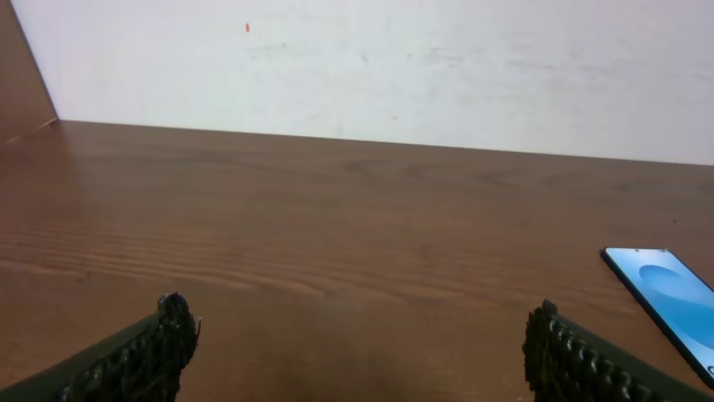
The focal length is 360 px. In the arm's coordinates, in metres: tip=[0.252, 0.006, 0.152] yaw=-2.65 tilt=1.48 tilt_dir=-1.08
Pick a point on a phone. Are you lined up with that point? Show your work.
Phone: at (675, 296)
Going straight down, the gripper lands: below the image
Gap right in the image ~ 0.302 m
Gap up in the image ~ 0.175 m
Image right, in the arm's axes = (cos(yaw), sin(yaw)) = (cos(-2.65), sin(-2.65)) = (-0.882, -0.472)
Image up, in the arm's axes = (-sin(yaw), cos(yaw)) = (0.472, -0.882)
Move = gap right * image right + gap up * image up = 0.302 * (-0.882, -0.472) + 0.175 * (0.472, -0.882) = (-0.184, -0.297) m
New position = tip + move = (0.252, 0.006) + (-0.184, -0.297) = (0.068, -0.291) m
Distance to move = sqrt((-0.184)**2 + (-0.297)**2) = 0.349 m
Lined up (within 0.02 m)? 0.349 >= 0.02, so no
